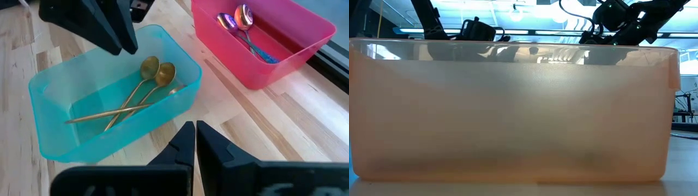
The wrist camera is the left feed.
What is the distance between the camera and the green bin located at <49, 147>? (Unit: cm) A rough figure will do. It's roughly 18 centimeters from the lens.
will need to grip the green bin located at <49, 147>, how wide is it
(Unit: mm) 185 millimeters, roughly.
